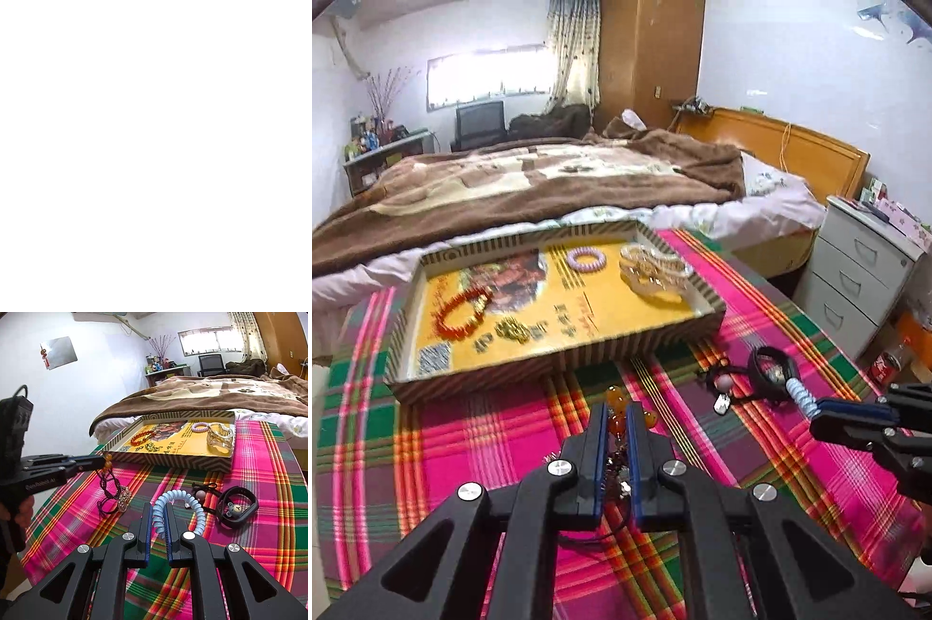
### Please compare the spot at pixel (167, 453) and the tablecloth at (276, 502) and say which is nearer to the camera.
Pretty sure it's the tablecloth at (276, 502).

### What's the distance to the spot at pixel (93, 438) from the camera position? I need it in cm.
157.4 centimetres from the camera.

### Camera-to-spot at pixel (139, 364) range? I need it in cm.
Maybe 211.1 centimetres.

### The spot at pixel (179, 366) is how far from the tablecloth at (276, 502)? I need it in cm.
Best guess: 278.9 centimetres.

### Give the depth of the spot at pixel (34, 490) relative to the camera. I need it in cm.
10.1 centimetres or so.

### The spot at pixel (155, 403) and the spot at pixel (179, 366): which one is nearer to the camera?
the spot at pixel (155, 403)

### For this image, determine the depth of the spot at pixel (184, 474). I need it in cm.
It's about 26.4 centimetres away.

